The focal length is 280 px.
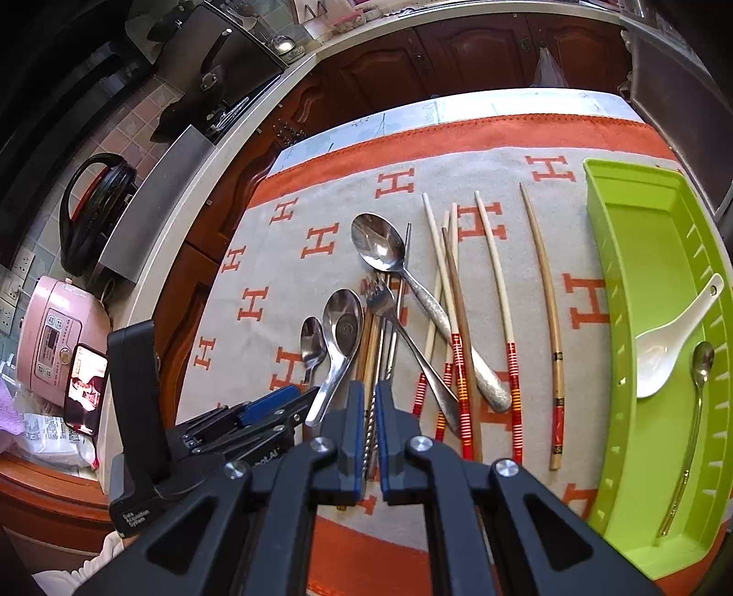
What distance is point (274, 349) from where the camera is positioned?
27.6cm

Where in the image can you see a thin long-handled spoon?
[699, 381]

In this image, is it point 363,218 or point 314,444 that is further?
point 363,218

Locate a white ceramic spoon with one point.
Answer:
(664,349)

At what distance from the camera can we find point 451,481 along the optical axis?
0.062m

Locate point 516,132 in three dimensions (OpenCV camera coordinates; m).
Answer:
(0.175, -0.218, 0.245)

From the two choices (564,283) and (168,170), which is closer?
(564,283)

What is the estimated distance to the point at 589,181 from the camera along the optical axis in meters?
0.147

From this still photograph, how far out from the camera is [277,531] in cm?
4.6

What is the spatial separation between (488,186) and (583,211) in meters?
0.097

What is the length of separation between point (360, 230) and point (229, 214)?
0.401 m

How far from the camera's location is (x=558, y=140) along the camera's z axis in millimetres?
215

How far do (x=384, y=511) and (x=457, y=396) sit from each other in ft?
0.330

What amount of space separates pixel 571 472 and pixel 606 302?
0.401 feet

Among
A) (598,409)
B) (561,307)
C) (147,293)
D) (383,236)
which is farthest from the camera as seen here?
(147,293)

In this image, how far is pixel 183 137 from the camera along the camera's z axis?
0.397 m

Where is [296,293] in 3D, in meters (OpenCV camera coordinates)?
(-0.077, -0.025, 0.293)

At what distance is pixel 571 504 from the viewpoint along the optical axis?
0.113 meters

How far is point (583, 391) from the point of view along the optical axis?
0.460 ft
